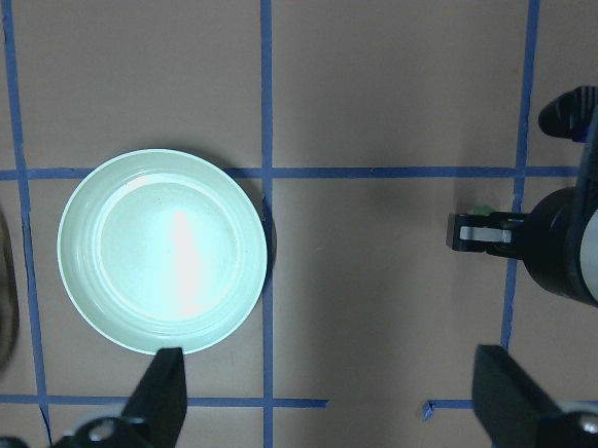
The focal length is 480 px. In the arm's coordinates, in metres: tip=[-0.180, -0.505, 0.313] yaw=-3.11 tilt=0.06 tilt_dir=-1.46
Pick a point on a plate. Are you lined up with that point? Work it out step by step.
Plate: at (163, 247)
Where the gripper would land: (314, 238)
Offset right in the picture ≈ -0.147 m
Offset up in the picture ≈ -0.005 m
Picture right, in the arm's axes = (cos(yaw), sin(yaw)) = (cos(-3.11), sin(-3.11)) = (-1.000, -0.032)
Picture up, in the arm's axes = (-sin(yaw), cos(yaw)) = (0.032, -1.000)
Move = offset right × picture right + offset up × picture up = -0.147 × (-1.000, -0.032) + (-0.005) × (0.032, -1.000) = (0.147, 0.010) m
New position = tip + move = (-0.180, -0.505) + (0.147, 0.010) = (-0.033, -0.495) m
Length of the move = √(0.147² + 0.010²) = 0.147 m
Lined up (within 0.02 m)? 0.147 ≥ 0.02, so no
